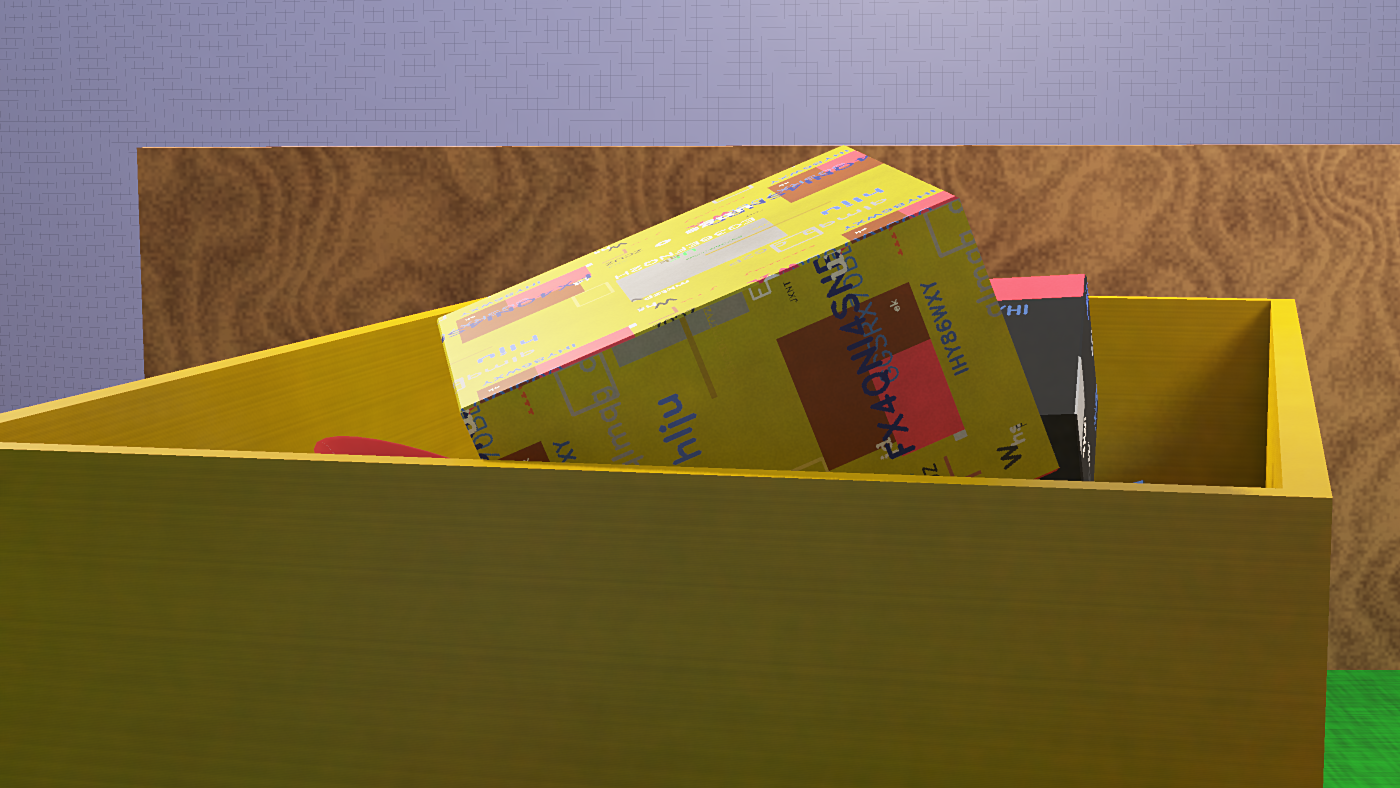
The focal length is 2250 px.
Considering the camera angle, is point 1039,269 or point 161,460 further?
point 1039,269

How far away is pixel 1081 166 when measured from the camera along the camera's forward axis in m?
1.237

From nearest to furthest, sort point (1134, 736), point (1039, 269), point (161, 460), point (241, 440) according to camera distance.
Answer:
point (1134, 736) < point (161, 460) < point (241, 440) < point (1039, 269)

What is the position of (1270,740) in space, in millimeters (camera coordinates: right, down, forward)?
(141, 85, 554)

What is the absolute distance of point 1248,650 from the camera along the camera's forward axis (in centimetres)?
55.3

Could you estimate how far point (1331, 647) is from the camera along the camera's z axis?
1.267 metres

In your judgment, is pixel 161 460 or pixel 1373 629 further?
pixel 1373 629

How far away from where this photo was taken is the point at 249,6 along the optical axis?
4.525 metres

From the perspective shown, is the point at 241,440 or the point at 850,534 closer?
the point at 850,534

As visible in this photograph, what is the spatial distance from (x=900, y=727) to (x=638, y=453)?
0.110 m

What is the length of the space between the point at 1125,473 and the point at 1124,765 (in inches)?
23.22

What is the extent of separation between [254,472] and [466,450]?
0.478m

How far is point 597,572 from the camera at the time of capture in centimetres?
59.1

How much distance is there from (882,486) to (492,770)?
13.3 centimetres

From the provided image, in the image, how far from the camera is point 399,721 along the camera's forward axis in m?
0.610

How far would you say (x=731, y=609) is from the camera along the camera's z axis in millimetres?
583

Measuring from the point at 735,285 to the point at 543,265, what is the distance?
0.631m

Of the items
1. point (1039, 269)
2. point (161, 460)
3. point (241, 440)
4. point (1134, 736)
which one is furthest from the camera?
point (1039, 269)

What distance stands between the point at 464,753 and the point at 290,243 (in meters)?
0.690

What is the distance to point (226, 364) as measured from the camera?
840mm

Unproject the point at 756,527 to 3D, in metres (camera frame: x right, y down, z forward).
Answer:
(0.015, 0.034, 0.579)

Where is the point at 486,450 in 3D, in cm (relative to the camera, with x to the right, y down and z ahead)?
(-5.9, 1.6, 62.0)

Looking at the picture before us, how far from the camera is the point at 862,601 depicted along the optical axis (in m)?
0.575
